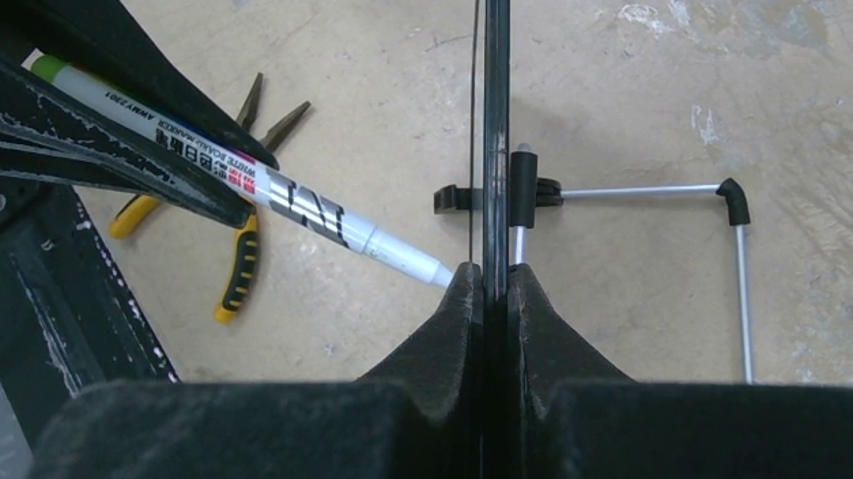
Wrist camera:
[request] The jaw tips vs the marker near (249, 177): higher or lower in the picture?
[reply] lower
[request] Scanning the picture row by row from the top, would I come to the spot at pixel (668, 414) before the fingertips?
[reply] no
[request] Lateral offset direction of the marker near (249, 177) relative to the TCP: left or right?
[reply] left
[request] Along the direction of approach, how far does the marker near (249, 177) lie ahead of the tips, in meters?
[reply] 0.034 meters
